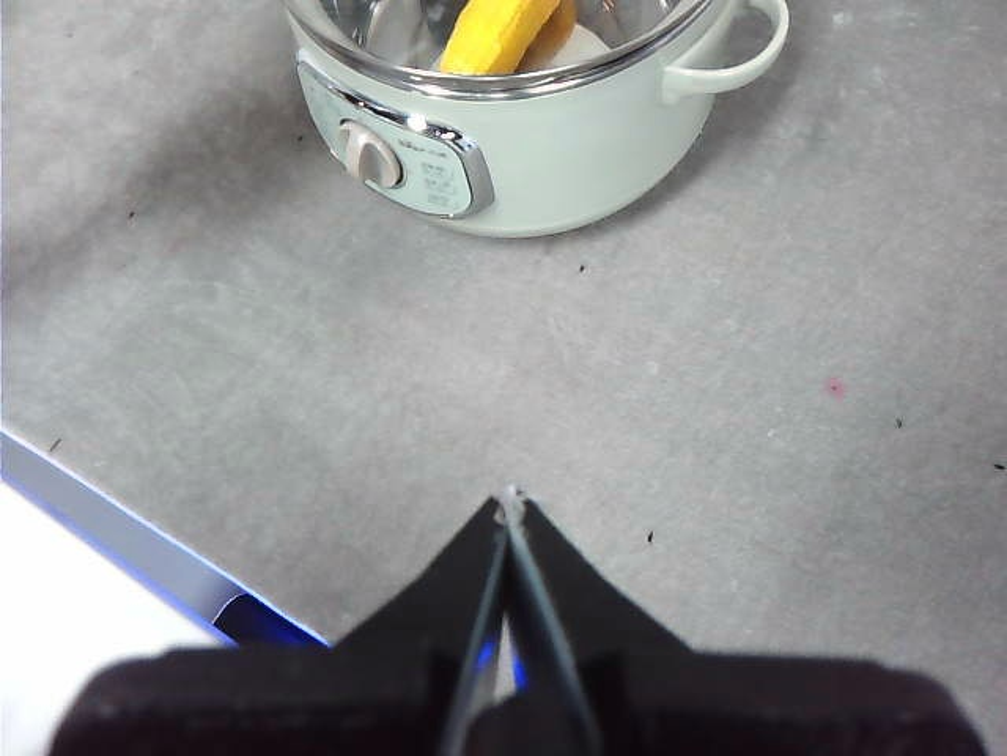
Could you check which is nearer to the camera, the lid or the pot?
the pot
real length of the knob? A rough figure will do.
roughly 39 mm
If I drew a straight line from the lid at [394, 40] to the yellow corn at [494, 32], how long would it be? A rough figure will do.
roughly 77 mm
